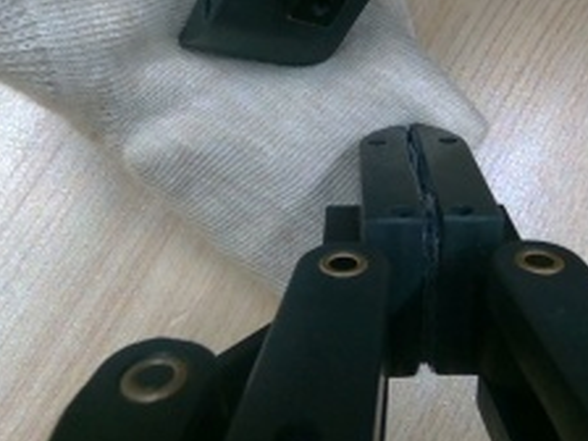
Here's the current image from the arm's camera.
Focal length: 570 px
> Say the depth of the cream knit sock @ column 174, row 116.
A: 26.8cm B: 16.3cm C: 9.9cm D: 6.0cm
C
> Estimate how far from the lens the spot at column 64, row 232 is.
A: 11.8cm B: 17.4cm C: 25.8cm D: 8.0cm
A
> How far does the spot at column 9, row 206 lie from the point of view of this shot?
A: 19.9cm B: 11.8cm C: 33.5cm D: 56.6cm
B
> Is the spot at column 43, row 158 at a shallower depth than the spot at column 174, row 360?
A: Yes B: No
B
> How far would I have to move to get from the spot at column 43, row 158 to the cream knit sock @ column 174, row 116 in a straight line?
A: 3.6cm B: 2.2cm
A
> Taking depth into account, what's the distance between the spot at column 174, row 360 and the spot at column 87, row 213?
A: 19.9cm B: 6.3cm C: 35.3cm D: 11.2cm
B
